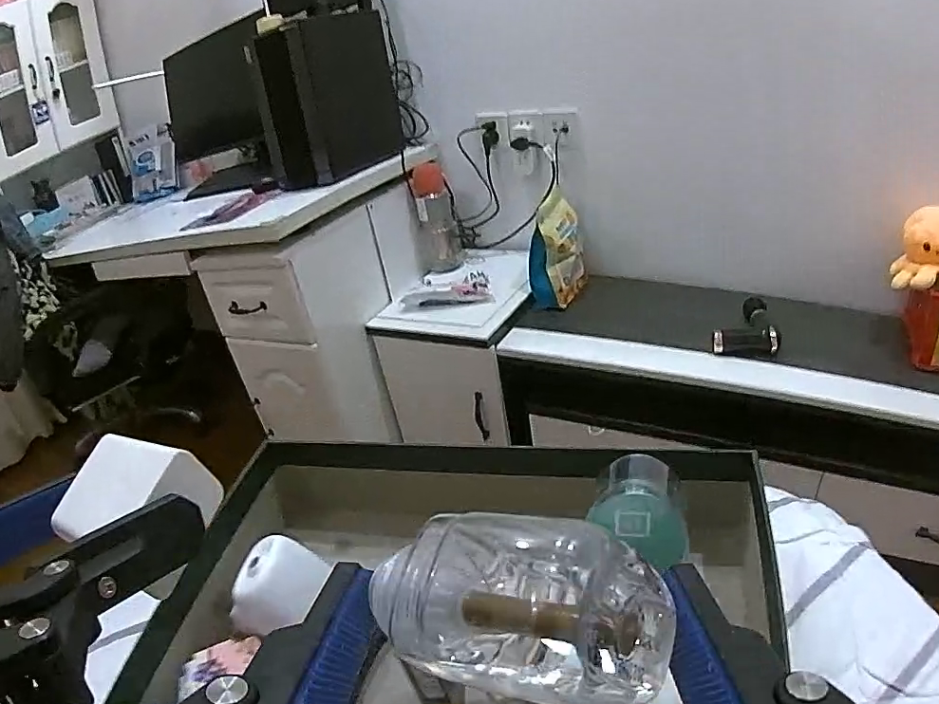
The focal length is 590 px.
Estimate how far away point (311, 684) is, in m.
0.078
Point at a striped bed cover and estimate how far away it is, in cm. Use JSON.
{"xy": [884, 615], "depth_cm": 24.1}
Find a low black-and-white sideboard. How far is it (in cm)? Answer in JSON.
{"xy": [808, 386], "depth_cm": 89.6}
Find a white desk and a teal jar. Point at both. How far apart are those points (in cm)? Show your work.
White desk: pixel (217, 223), depth ≈ 105.3 cm
Teal jar: pixel (630, 521), depth ≈ 25.4 cm
Difference across the image ≈ 80.9 cm
Depth difference = 105.3 − 25.4 = 79.9 cm
Total distance = √(difference across the image² + depth difference²) = √(80.9² + 79.9²) = 113.7 cm
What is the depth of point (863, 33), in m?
0.749
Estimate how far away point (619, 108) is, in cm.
107.0
